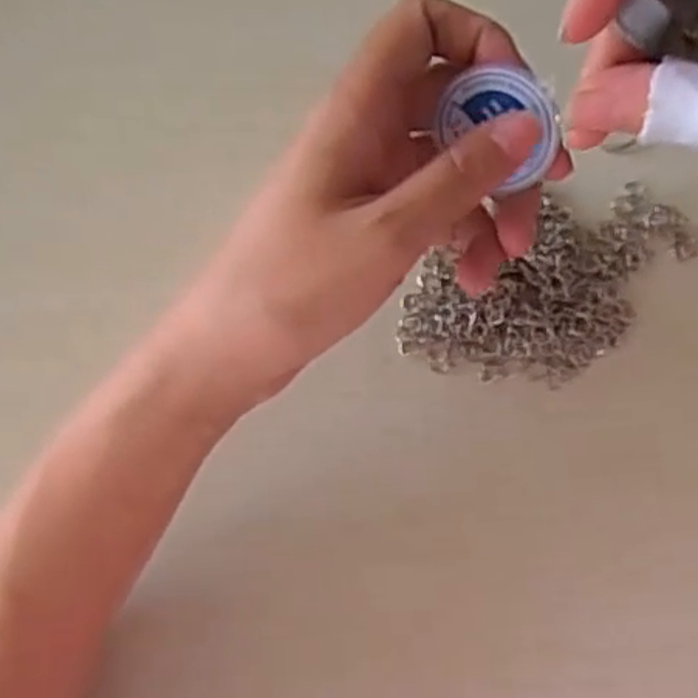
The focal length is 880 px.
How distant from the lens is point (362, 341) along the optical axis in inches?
12.55

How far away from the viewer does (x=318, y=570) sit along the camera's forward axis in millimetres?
329

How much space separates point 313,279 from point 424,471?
0.122 meters

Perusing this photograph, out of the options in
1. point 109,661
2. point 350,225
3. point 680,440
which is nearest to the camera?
point 350,225

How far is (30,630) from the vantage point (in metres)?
0.253

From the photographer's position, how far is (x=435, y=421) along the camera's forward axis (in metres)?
0.325

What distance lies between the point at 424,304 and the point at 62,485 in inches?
5.64

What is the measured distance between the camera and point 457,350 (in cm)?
31.6

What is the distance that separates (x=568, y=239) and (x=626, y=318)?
0.115 ft

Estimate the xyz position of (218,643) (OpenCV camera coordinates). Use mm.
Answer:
(-48, 109, 317)

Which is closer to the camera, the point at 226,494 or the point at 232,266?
the point at 232,266

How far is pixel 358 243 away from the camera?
23.2 centimetres

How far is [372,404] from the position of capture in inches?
12.66

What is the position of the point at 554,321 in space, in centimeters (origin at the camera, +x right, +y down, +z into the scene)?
(7.4, -0.9, 31.3)

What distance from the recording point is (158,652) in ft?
1.005

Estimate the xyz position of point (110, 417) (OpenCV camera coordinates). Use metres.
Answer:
(-0.065, 0.019, 0.240)

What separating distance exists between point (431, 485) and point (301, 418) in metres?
0.057

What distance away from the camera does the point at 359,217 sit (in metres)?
0.232

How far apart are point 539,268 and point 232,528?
145mm

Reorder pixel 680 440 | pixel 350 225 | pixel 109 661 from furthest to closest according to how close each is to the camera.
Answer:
pixel 680 440, pixel 109 661, pixel 350 225

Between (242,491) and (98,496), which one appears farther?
(242,491)

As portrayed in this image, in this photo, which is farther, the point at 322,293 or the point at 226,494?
the point at 226,494

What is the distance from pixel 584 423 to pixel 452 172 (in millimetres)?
126
